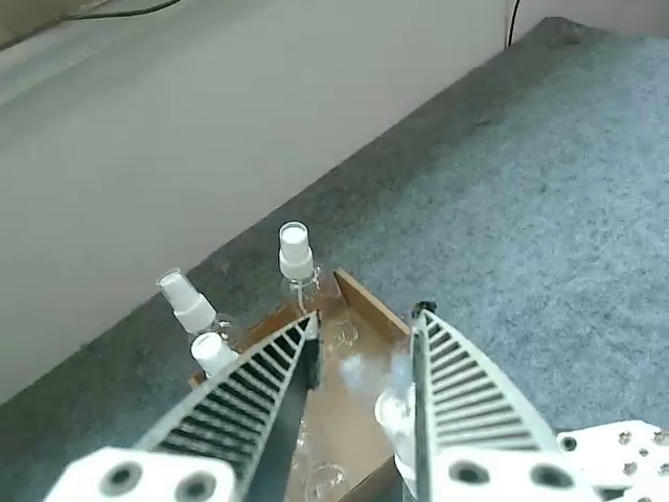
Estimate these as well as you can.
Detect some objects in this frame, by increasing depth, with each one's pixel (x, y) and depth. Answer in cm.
1. clear spray bottle: [191, 309]; 30.4 cm
2. clear spray bottle: [306, 287]; 33.1 cm
3. brown cardboard box: [350, 437]; 34.5 cm

